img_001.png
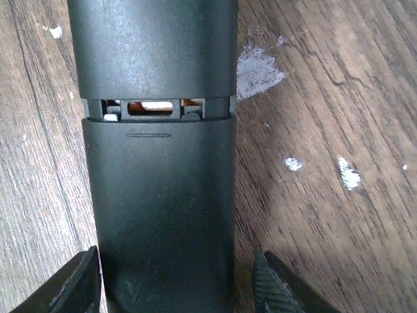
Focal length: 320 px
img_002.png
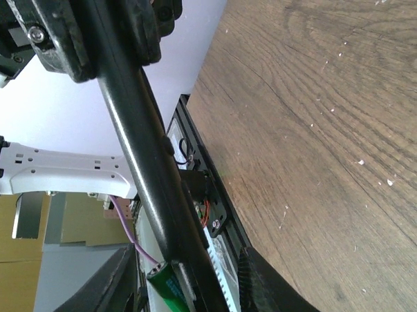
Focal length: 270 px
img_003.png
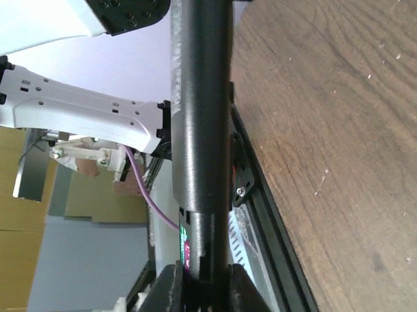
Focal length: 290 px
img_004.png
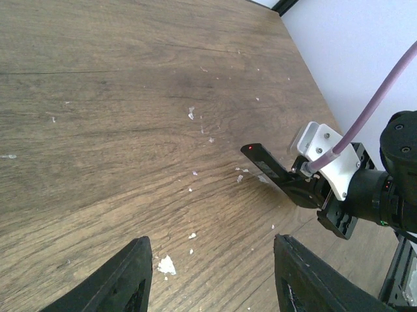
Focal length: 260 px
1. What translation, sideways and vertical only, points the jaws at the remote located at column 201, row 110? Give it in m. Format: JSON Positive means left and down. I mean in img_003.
{"left_m": 0.005, "down_m": -0.056}
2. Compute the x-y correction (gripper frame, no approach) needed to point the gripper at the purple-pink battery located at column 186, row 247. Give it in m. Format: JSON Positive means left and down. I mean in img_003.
{"left_m": 0.009, "down_m": -0.020}
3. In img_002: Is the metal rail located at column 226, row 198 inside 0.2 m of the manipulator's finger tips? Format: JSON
{"estimate": false}
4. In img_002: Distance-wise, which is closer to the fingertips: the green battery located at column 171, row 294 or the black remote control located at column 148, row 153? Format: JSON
{"estimate": "green battery"}
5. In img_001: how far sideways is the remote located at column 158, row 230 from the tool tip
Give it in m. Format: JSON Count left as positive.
{"left_m": 0.008}
